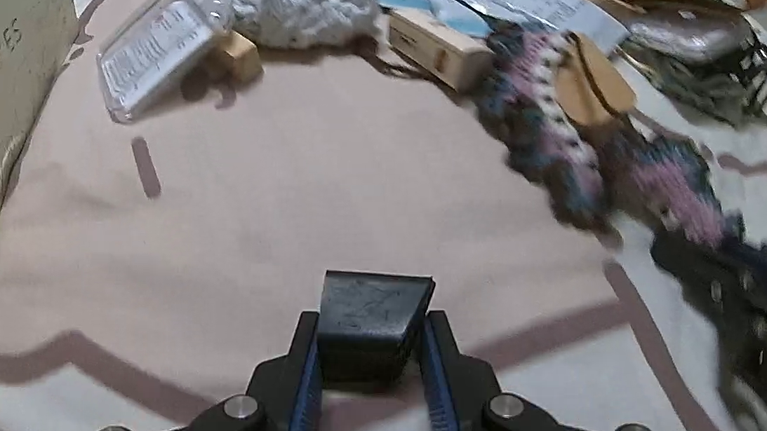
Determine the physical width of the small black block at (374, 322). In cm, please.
2.6 cm
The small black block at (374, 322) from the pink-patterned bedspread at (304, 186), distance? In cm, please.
6.5 cm
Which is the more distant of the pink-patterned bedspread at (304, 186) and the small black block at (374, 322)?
the pink-patterned bedspread
